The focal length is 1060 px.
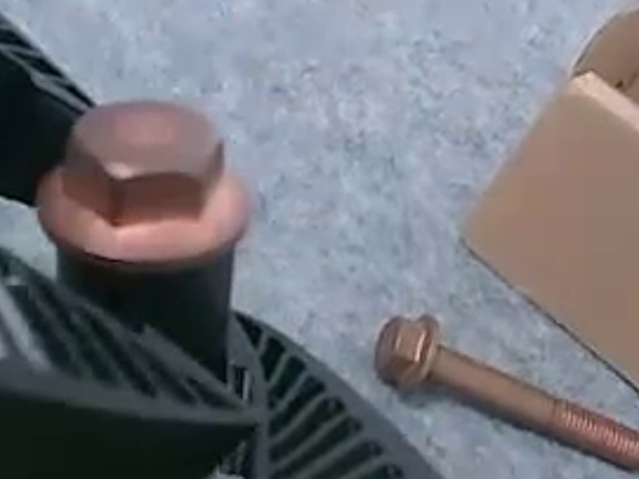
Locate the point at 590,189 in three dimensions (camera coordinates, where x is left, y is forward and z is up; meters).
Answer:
(-0.071, 0.289, 0.013)

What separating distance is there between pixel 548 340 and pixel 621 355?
19mm

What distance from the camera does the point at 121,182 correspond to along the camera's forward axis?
0.102 metres

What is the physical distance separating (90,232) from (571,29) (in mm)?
364

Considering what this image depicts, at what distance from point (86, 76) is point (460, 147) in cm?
12.7

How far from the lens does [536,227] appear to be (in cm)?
30.6

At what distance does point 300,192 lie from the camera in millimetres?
315

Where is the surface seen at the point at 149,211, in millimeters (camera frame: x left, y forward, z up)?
(17, 105, 3)

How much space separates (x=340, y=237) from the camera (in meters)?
0.309

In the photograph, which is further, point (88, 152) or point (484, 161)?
point (484, 161)

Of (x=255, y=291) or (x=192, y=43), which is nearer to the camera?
(x=255, y=291)

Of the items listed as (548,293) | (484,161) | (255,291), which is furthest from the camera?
(484,161)

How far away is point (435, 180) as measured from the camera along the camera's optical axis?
0.341m

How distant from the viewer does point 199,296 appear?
11.2 cm

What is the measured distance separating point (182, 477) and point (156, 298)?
0.018m

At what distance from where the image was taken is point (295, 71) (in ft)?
1.150

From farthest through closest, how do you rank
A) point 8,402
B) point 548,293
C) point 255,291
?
point 548,293
point 255,291
point 8,402

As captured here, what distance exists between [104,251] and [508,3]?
35.6cm

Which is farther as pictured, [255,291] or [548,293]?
[548,293]

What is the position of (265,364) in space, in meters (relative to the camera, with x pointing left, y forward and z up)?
(0.006, 0.120, -0.014)

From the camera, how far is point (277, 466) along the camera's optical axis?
0.342 ft

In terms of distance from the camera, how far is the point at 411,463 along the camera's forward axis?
102 mm

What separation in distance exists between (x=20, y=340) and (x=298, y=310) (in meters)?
0.197
